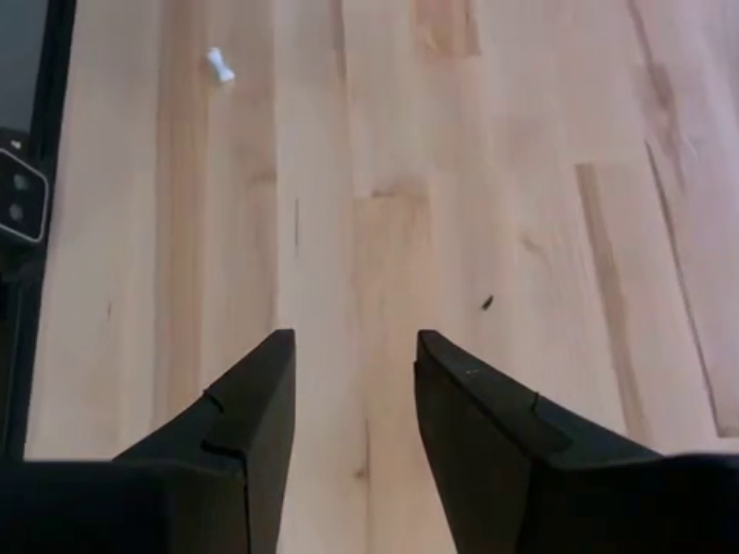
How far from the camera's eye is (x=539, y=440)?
0.066m

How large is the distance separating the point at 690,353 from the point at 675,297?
0.030 meters

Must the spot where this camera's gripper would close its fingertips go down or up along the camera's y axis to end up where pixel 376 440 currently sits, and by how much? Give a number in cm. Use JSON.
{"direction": "down", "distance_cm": 6.6}

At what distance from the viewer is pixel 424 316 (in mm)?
280

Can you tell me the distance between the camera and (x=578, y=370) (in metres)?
0.276

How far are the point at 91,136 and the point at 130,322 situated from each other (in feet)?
0.415

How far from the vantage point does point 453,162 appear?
0.306 metres

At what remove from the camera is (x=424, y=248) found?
0.291 meters

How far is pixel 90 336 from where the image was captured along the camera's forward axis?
0.882 feet

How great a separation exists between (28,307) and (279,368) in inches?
10.28

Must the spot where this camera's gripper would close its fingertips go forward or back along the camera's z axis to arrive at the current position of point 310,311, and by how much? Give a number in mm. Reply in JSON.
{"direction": "forward", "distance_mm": 169}

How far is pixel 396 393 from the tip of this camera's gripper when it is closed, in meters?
0.165

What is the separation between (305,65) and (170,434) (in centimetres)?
30.4

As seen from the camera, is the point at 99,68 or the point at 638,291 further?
the point at 99,68

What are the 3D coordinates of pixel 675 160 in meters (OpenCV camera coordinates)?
(0.177, -0.068, 0.311)

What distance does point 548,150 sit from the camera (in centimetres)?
31.0

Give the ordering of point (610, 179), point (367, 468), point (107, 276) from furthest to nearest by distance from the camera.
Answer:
point (610, 179) → point (107, 276) → point (367, 468)

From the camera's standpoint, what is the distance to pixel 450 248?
0.291 meters

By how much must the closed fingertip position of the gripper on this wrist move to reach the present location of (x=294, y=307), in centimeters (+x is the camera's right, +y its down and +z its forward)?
(-4.1, -0.2, 16.9)

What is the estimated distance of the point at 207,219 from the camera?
0.290 m

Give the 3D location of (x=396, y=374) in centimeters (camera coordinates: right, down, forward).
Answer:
(1.4, 5.2, 27.1)

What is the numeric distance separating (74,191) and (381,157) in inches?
7.46

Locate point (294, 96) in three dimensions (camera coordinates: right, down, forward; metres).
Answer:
(-0.048, -0.115, 0.314)

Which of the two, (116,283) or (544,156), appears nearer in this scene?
(116,283)

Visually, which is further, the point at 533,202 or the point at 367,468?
the point at 533,202

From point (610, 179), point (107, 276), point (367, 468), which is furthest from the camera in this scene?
point (610, 179)

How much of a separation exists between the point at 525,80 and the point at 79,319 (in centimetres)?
30.5
